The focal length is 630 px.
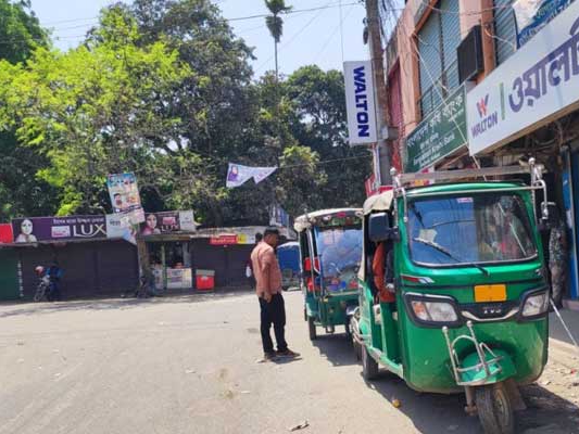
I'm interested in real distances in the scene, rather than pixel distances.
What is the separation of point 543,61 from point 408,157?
10.4m

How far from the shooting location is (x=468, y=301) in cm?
529

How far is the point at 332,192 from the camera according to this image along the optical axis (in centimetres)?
4216

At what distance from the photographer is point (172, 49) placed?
3465cm

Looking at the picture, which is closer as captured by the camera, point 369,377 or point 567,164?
point 369,377

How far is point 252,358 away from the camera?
1003cm

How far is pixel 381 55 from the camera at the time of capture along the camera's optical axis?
1340cm

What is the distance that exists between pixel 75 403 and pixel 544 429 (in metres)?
5.29

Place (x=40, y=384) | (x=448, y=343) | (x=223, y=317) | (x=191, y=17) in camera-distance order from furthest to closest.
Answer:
(x=191, y=17) → (x=223, y=317) → (x=40, y=384) → (x=448, y=343)

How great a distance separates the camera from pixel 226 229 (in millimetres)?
30351

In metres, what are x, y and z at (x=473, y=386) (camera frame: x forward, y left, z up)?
(5.21, -1.53, -1.42)

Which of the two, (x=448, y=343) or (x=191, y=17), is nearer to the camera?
(x=448, y=343)

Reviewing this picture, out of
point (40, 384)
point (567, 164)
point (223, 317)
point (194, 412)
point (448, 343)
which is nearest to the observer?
point (448, 343)

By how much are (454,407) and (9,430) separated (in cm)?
452

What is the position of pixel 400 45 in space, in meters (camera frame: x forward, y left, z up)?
(20.85, -3.67, 5.71)

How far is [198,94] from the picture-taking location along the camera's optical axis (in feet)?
114

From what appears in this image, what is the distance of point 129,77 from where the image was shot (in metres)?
27.4

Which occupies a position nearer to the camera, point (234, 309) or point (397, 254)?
point (397, 254)

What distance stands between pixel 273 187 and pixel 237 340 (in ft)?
77.0

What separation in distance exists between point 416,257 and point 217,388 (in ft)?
11.7

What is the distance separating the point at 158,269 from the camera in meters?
30.6

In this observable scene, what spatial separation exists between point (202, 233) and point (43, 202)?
36.2 ft

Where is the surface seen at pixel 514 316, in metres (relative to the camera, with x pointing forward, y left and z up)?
(5.27, -1.90, -0.84)
